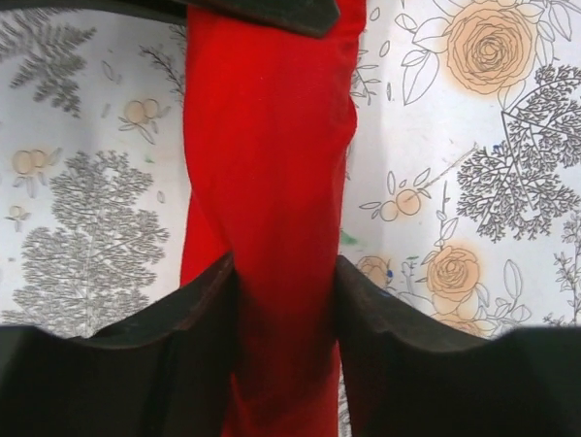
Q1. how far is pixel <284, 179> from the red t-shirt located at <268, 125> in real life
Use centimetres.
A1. roughly 1.8 cm

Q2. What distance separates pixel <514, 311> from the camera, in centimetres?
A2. roughly 19.1 cm

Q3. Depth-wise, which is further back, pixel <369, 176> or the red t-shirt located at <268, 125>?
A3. pixel <369, 176>

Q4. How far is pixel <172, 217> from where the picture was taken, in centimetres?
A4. roughly 18.3 cm

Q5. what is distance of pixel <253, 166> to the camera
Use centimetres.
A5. roughly 12.3 cm

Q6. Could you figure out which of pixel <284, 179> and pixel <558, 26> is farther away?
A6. pixel <558, 26>

